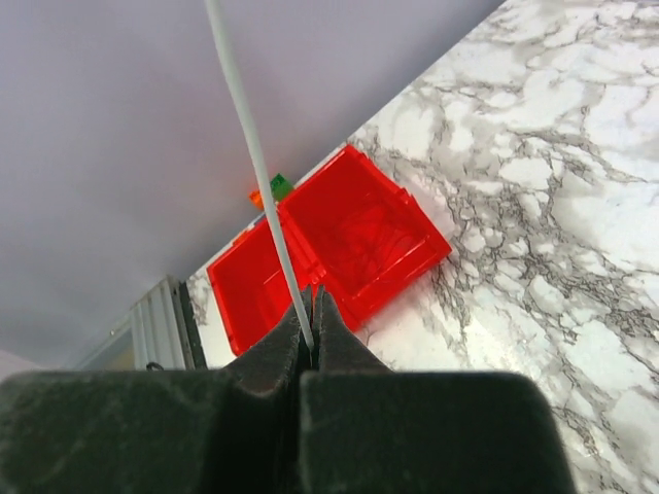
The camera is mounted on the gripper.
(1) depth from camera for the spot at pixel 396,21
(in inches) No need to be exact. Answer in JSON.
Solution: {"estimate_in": 23}
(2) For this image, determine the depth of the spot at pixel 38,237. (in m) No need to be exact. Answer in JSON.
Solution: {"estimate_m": 0.57}
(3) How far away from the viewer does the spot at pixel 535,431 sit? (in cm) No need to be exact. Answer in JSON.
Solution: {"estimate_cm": 3}
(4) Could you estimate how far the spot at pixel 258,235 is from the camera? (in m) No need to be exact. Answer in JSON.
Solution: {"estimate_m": 0.51}
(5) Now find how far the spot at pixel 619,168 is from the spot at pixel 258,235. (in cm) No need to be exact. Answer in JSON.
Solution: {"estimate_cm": 39}
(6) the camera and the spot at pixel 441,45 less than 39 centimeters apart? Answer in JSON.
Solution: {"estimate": false}
